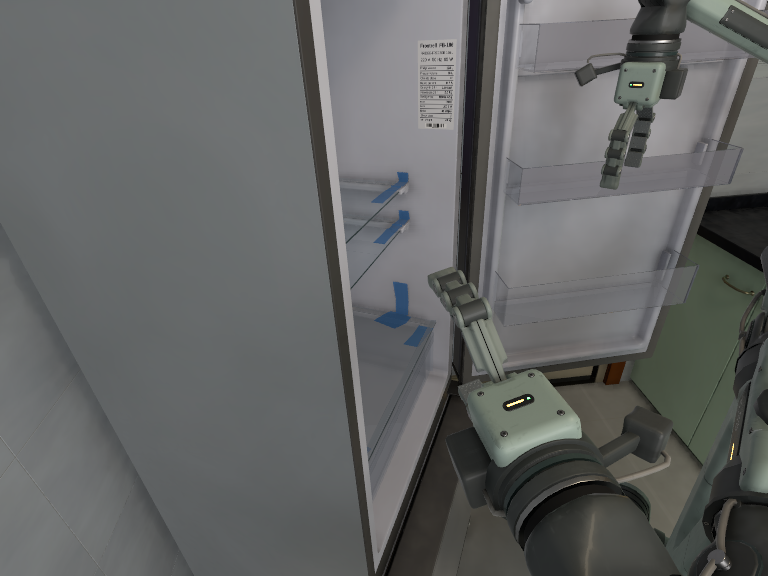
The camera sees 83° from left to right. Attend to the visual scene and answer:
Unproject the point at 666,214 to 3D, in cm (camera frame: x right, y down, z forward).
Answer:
(63.2, -16.4, 97.1)

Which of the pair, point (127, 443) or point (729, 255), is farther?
point (729, 255)

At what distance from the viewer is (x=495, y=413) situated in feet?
0.837

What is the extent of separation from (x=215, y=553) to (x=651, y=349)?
1183 millimetres

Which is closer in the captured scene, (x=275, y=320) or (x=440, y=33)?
(x=275, y=320)

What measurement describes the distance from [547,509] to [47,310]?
0.817 m

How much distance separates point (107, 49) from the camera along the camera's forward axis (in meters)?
0.376

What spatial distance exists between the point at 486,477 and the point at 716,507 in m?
0.332

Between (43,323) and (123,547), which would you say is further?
(123,547)

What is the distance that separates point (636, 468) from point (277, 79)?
72.84 inches

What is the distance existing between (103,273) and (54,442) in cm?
36.2

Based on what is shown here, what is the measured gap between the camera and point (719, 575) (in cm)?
35.9

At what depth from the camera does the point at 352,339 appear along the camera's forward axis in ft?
1.596

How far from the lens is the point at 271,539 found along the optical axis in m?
0.782

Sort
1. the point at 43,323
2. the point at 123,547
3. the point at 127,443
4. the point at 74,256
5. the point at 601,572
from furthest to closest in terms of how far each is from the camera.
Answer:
the point at 123,547 > the point at 127,443 > the point at 43,323 > the point at 74,256 > the point at 601,572

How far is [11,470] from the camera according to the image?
24.44 inches

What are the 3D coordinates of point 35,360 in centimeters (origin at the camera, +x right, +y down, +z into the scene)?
(-54.9, 11.4, 68.4)

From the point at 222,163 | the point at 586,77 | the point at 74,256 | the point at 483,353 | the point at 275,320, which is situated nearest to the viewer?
the point at 483,353

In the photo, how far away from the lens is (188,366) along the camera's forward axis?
0.589 m

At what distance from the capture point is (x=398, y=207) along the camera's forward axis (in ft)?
3.029

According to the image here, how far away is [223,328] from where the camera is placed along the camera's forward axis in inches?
20.34

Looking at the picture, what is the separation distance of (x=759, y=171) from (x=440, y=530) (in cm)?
163.9

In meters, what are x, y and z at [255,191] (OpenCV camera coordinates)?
(-0.117, -0.088, 0.394)
